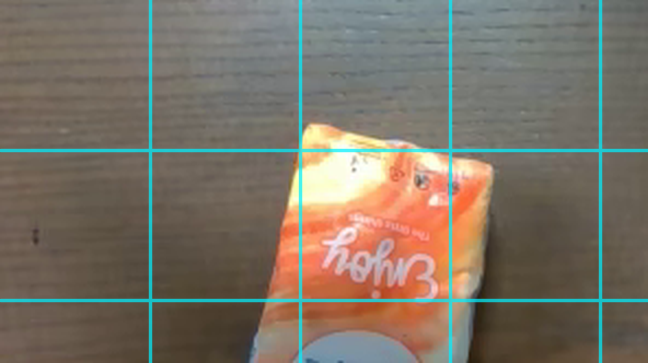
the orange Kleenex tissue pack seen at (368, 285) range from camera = 18cm
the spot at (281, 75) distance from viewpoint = 22cm
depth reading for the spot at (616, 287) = 20cm
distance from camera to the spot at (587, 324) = 21cm
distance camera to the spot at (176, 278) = 22cm
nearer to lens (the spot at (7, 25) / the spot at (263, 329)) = The spot at (263, 329)
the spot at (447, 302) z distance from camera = 18cm
